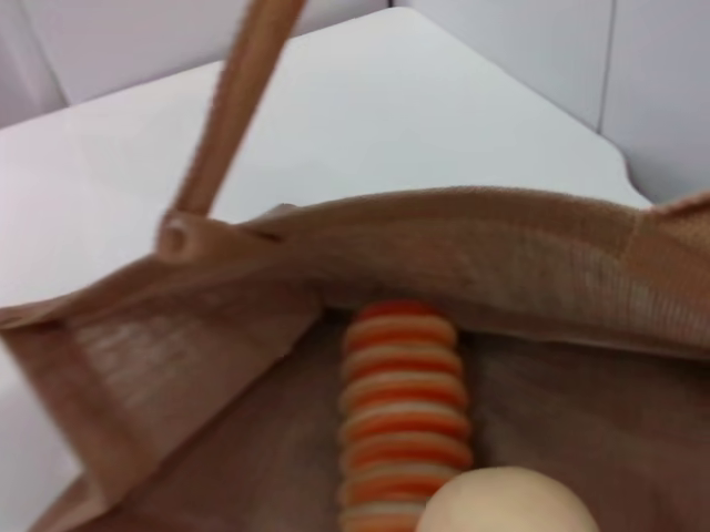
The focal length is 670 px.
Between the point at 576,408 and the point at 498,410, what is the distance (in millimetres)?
37

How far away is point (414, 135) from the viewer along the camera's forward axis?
0.569 m

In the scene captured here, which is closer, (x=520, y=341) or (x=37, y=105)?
(x=520, y=341)

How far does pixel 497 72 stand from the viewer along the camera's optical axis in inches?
24.67

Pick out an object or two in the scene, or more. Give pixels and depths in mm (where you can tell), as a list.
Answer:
- bread (402,416): 294 mm
- egg yolk pastry (505,504)

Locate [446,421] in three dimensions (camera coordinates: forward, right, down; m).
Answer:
(0.295, 0.037, 0.068)

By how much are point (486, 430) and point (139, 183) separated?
0.386 m

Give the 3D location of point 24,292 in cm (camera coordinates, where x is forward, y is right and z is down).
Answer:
(48.9, -24.3, 1.8)

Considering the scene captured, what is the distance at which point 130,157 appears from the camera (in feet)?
2.009

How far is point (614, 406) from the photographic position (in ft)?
1.066

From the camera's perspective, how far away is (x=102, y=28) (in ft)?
2.267

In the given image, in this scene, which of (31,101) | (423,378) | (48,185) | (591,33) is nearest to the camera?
(423,378)

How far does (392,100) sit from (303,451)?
37.9cm

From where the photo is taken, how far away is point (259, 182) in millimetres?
550

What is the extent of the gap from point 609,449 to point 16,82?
2.209ft

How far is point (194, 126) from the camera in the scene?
638mm

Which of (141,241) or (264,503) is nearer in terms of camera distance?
(264,503)

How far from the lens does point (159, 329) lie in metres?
0.357
